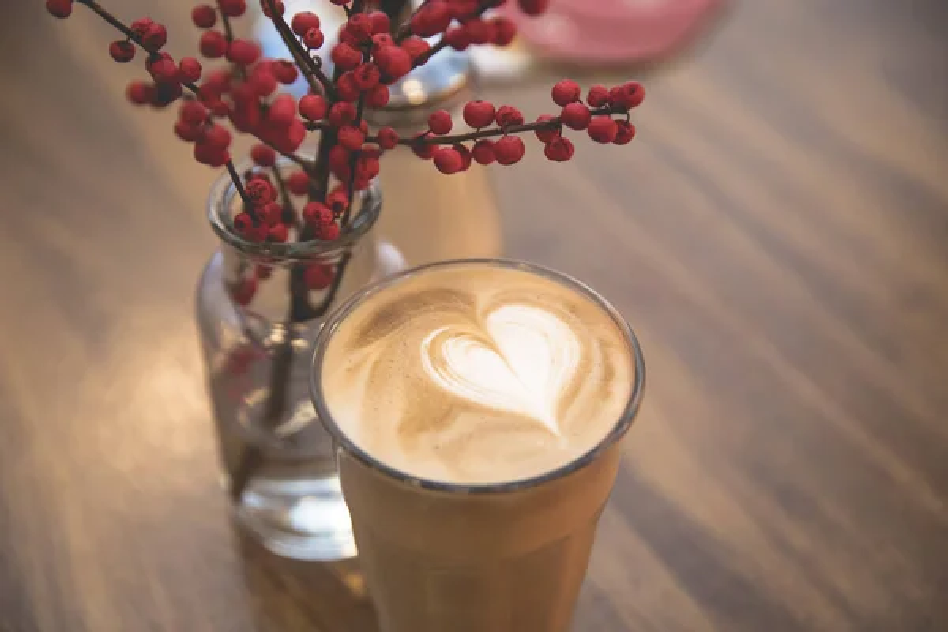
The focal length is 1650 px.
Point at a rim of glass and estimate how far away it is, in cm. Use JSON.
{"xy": [477, 489], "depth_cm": 41.8}
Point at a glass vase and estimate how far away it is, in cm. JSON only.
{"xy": [275, 368], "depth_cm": 51.3}
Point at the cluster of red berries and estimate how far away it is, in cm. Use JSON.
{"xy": [515, 124], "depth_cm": 42.7}
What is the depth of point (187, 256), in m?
0.640
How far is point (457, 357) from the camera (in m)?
0.465
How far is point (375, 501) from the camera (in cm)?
44.2
